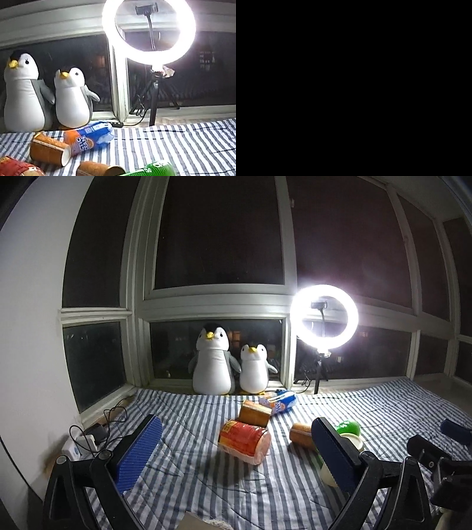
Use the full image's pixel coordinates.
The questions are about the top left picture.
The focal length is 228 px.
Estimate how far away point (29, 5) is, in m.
0.728
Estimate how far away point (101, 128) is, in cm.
61.6
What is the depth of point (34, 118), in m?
0.772
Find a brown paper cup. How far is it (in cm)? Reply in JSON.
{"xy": [97, 172], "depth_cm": 40.4}
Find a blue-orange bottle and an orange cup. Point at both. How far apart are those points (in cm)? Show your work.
Blue-orange bottle: pixel (90, 138), depth: about 60.1 cm
Orange cup: pixel (50, 150), depth: about 54.2 cm
Offset across the image: about 10.1 cm
Depth offset = 60.1 - 54.2 = 5.9 cm
Straight-line distance = sqrt(offset across the image^2 + depth offset^2) = sqrt(10.1^2 + 5.9^2) = 11.7 cm
